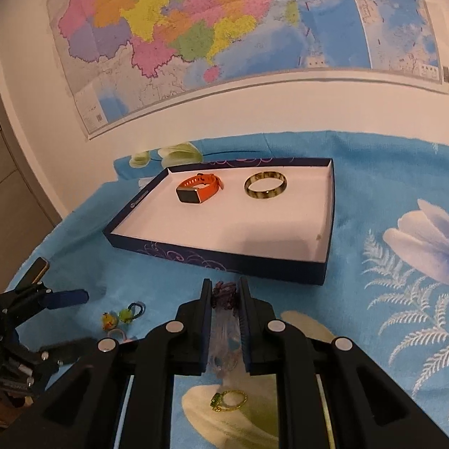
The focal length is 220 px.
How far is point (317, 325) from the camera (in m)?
0.149
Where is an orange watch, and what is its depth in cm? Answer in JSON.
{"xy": [188, 194], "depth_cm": 31.9}
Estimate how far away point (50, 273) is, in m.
0.307
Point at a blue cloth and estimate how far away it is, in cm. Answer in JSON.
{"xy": [382, 174], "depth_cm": 26.0}
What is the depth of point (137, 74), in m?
0.373
